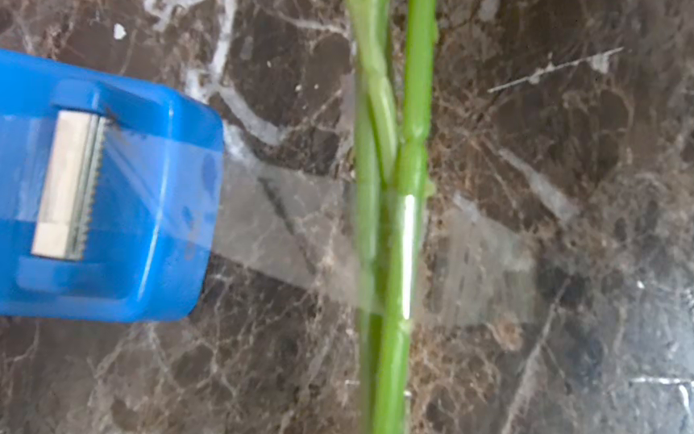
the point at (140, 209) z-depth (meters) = 0.114
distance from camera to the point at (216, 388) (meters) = 0.138
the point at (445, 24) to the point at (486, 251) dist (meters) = 0.055
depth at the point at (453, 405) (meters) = 0.130
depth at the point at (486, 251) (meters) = 0.131
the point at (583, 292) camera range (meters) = 0.127
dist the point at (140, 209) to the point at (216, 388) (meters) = 0.048
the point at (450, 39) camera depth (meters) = 0.136
